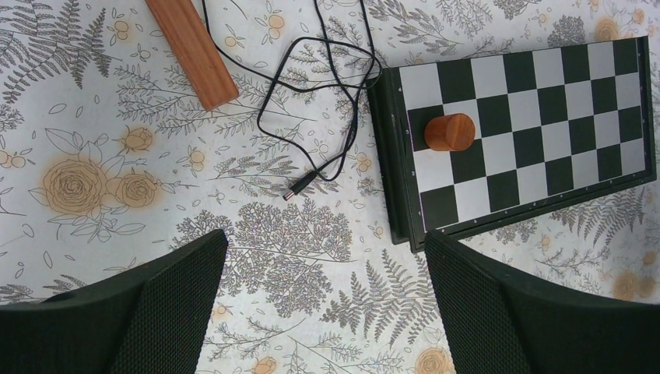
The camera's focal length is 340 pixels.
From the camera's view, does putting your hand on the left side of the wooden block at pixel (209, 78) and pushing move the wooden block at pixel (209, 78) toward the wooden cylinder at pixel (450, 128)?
Yes

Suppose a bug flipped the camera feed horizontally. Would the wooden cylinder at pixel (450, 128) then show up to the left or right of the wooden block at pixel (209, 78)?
Left

